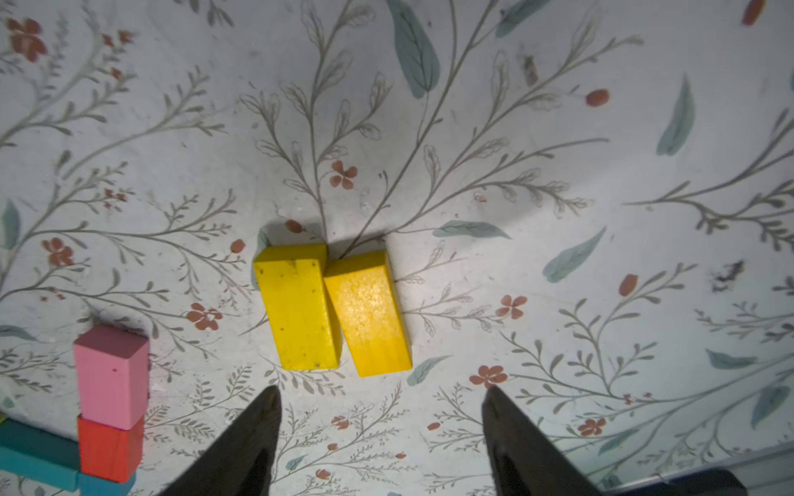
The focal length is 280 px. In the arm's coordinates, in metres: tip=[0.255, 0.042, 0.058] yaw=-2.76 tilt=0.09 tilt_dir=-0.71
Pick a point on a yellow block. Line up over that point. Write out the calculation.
Yellow block: pixel (359, 281)
Spot straight below the gripper: (390, 322)
Gap right in the picture ≈ -0.013 m
Gap up in the picture ≈ 0.020 m
Picture right, in the arm's axes = (cos(yaw), sin(yaw)) = (cos(-2.76), sin(-2.76)) = (-0.928, -0.372)
Picture up, in the arm's axes = (-sin(yaw), cos(yaw)) = (0.372, -0.928)
Move = gap right × picture right + gap up × picture up = -0.013 × (-0.928, -0.372) + 0.020 × (0.372, -0.928) = (0.020, -0.014) m
Target = tip + move = (0.255, 0.042) + (0.020, -0.014) = (0.275, 0.028) m
Length of the move = √(0.020² + (-0.014)²) = 0.024 m
Lined up before the move (within 0.02 m)? 0.024 ≥ 0.02, so no
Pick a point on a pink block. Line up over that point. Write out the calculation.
Pink block: pixel (111, 354)
Spot straight below the gripper: (390, 322)
Gap right in the picture ≈ -0.147 m
Gap up in the picture ≈ -0.025 m
Picture right, in the arm's axes = (cos(yaw), sin(yaw)) = (cos(-2.76), sin(-2.76)) = (-0.928, -0.372)
Picture up, in the arm's axes = (-sin(yaw), cos(yaw)) = (0.372, -0.928)
Move = gap right × picture right + gap up × picture up = -0.147 × (-0.928, -0.372) + (-0.025) × (0.372, -0.928) = (0.127, 0.078) m
Target = tip + move = (0.255, 0.042) + (0.127, 0.078) = (0.382, 0.120) m
Length of the move = √(0.127² + 0.078²) = 0.149 m
Lined up before the move (within 0.02 m)? 0.149 ≥ 0.02, so no
